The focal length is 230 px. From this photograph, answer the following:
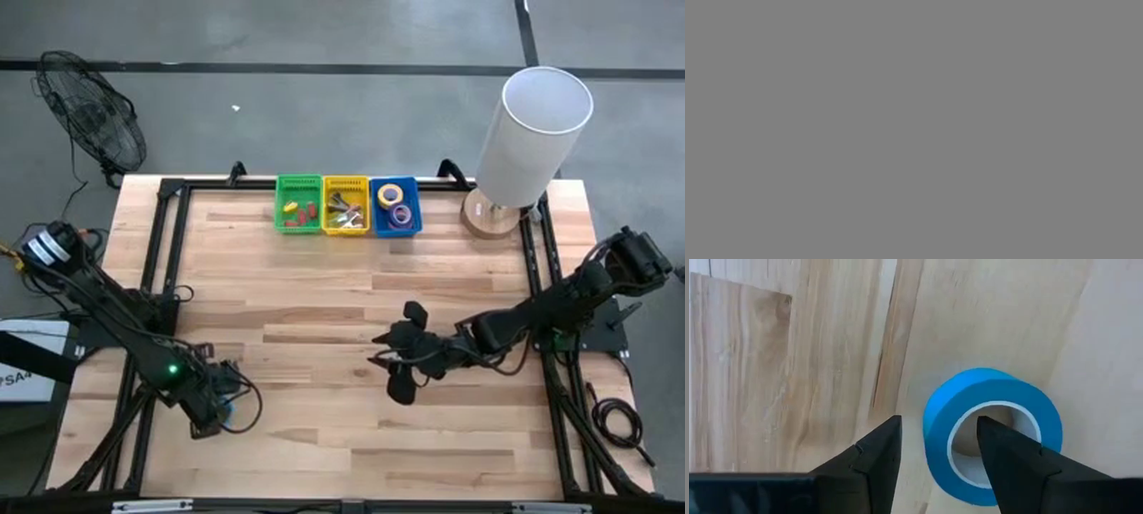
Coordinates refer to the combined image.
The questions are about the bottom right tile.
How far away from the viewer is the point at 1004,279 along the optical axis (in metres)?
0.113

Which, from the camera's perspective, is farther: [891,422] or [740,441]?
[740,441]

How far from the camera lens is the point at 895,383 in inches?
4.75

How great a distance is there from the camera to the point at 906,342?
116 mm

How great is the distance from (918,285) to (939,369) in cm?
4.3

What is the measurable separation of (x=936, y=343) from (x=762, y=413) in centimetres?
9.7

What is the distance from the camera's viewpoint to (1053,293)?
11.7 centimetres

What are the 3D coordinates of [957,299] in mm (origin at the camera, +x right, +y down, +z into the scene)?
(20, -44, 113)

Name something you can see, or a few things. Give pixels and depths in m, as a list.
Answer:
- blue tape roll [937, 425]: 0.100 m

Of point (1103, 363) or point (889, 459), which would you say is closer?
point (889, 459)

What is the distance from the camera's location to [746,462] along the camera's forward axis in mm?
123

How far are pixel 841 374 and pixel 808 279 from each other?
0.151 feet

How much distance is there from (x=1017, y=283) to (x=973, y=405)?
0.067 m

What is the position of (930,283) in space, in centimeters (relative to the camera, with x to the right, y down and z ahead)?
(0.6, -5.1, 11.1)

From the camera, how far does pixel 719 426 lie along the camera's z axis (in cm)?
11.7

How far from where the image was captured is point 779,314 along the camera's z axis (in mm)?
108

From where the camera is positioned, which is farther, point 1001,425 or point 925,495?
point 925,495

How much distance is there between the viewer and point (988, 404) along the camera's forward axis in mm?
100
